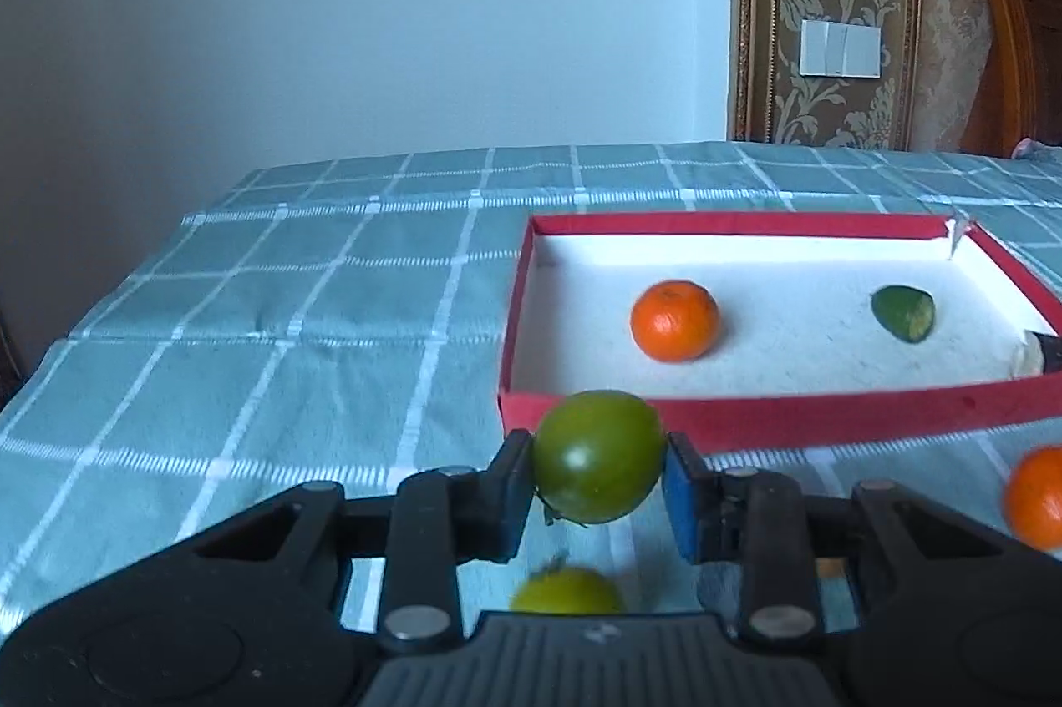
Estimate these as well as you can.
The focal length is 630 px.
Edge to edge, the orange at (677, 319) spans 4.5 cm.
Of the green round fruit at (598, 451) and the red-rimmed white tray at (802, 364), the one in front from the camera's view is the green round fruit.
The camera sees the orange at (677, 319) at a depth of 29.9 cm.
